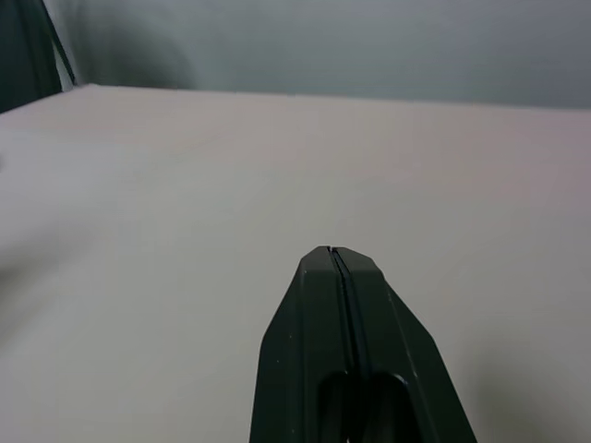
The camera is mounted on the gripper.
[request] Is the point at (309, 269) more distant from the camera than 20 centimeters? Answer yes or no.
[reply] no
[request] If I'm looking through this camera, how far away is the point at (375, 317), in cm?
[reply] 6.6
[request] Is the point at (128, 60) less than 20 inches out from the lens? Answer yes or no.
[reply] no
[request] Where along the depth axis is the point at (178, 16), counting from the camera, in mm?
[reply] 796
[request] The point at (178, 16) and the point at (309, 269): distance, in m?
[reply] 0.894
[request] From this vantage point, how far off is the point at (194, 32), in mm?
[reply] 804
